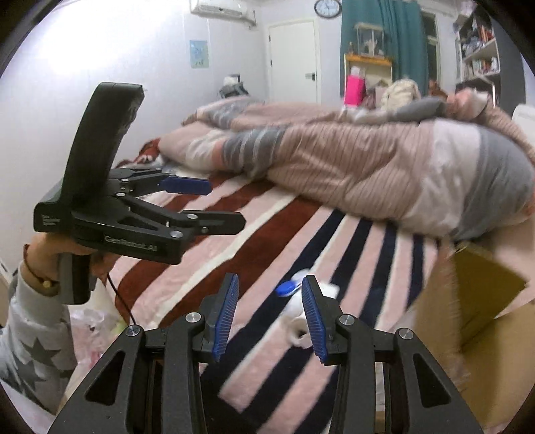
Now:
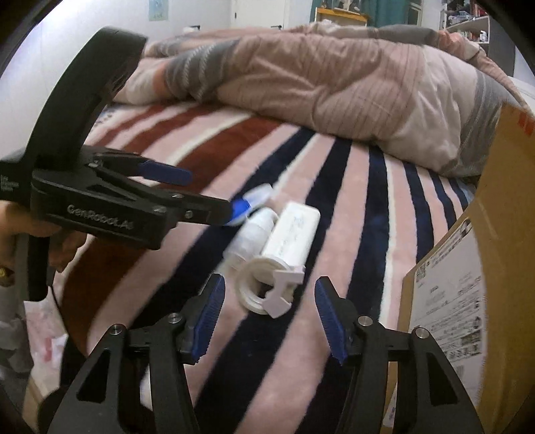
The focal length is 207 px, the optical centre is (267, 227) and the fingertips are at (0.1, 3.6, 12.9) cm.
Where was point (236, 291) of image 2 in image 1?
[286, 334]
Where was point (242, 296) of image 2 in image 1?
[290, 337]
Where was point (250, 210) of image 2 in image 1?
[295, 288]
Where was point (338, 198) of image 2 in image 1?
[353, 276]
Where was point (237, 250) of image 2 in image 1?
[287, 311]
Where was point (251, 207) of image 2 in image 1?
[296, 287]
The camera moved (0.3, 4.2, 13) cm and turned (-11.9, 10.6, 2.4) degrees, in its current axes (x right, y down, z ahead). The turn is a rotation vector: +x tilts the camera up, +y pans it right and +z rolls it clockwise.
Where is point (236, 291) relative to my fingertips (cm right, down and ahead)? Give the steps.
In image 1: (286, 334)
Lens distortion: too large to triangulate
Estimated depth ~ 14.3 cm
Right of the camera ~ -2.2 cm
Down from the camera ~ 4.6 cm
Offset = (right, down, depth) - fingertips = (-2.2, 4.6, 14.3) - (0.1, 3.6, 12.9) = (-2.3, 1.0, 1.4) cm
Is that point where the fingertips would close? maybe
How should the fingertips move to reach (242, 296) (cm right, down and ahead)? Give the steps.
In image 1: (290, 337)
Lens distortion: too large to triangulate
Estimated depth ~ 14.1 cm
Right of the camera ~ -1.7 cm
Down from the camera ~ 4.9 cm
Offset = (right, down, depth) - fingertips = (-1.7, 4.9, 14.1) - (0.1, 3.6, 12.9) = (-1.8, 1.3, 1.2) cm
Is that point where the fingertips would close? maybe
